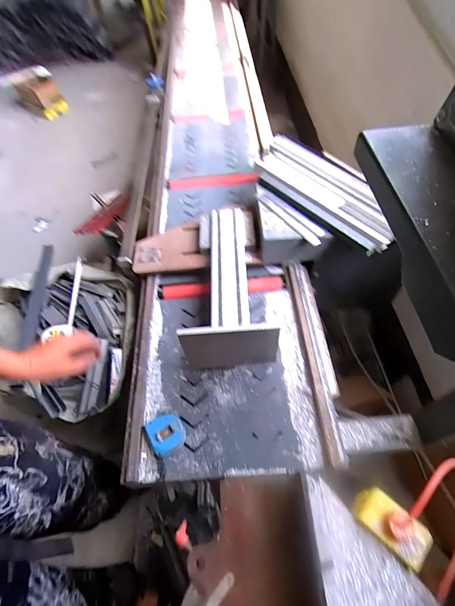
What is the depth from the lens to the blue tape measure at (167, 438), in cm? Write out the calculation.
Edge pixels: (156, 416), (173, 450)
Real span across the line of sight ≈ 7.2 cm
Span in pixels = √((173 − 156)² + (450 − 416)²) = 38 px
Focal length ≈ 320 px
Depth = focal length × real span / span in pixels = 320 × 7.2 / 38 = 60.6 cm
